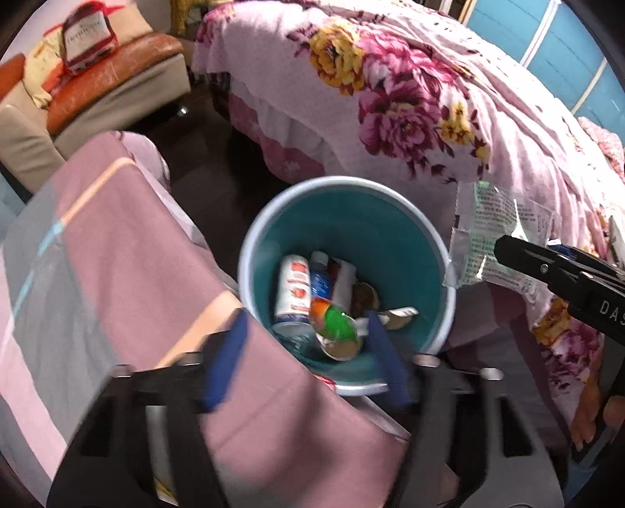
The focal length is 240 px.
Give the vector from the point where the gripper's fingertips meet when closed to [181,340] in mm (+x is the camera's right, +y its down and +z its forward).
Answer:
(-87, 25, 13)

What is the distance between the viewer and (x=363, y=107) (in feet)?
0.898

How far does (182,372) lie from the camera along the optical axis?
0.069 metres

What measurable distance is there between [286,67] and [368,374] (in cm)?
45.8

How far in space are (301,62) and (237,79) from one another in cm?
21.8

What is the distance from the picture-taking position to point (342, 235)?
1.215 feet

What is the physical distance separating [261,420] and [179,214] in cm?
32.7

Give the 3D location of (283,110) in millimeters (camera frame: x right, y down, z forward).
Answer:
(-42, -266, 385)

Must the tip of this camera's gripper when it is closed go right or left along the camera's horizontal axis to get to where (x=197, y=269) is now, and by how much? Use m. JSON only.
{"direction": "left", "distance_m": 0.080}

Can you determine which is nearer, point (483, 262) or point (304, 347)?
point (483, 262)

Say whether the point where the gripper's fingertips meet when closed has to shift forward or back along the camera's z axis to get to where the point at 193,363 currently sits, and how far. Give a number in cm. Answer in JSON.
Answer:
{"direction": "back", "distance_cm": 5.6}

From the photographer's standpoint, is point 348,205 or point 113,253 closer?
point 113,253

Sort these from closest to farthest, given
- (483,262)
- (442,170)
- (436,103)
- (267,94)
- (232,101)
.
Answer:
(483,262)
(436,103)
(442,170)
(267,94)
(232,101)

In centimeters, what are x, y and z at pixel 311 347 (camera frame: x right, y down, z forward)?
(0.9, 14.1, 34.3)

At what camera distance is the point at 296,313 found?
11.97 inches

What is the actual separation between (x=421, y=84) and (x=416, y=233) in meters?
0.187

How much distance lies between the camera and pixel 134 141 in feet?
0.996

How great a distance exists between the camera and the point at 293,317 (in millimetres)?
301

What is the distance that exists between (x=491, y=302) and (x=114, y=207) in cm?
48.1

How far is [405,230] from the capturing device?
288mm

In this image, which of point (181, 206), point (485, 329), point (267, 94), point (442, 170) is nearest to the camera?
point (442, 170)

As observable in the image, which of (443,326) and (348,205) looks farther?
(348,205)

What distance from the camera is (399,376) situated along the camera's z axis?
7.1cm

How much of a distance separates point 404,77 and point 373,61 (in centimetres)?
4.8

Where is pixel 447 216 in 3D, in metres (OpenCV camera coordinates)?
(0.190, -0.051, 0.280)

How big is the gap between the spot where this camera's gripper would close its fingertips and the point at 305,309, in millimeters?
185

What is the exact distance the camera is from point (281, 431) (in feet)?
0.420
